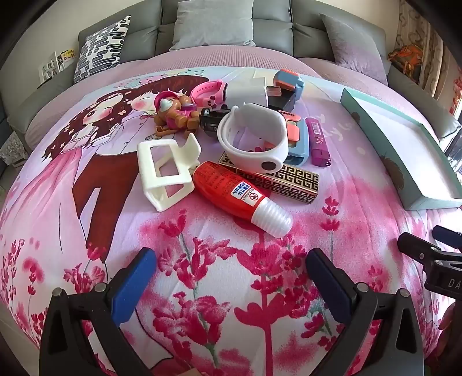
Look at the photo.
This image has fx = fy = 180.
Were the white ribbed cap at x=270, y=217 swapped with the brown toy dog, would the white ribbed cap at x=270, y=217 move toward the left side of the frame?
[A] yes
[B] no
A
Which vertical line of a 3x3 composition grid lies closer to the purple lighter: right or left?
[A] left
[B] right
B
If the brown toy dog were put where the white ribbed cap at x=270, y=217 is and the white ribbed cap at x=270, y=217 where the brown toy dog is, would the white ribbed cap at x=270, y=217 be moving away from the camera?
[A] no
[B] yes
B
If the image is given a quarter turn clockwise, would the purple lighter end up below or above the brown toy dog?
[A] above
[B] below
B
If the gripper traveled in a straight line from the camera to each object, which trip would be shorter, the white ribbed cap at x=270, y=217 or the brown toy dog?
[A] the white ribbed cap
[B] the brown toy dog
A
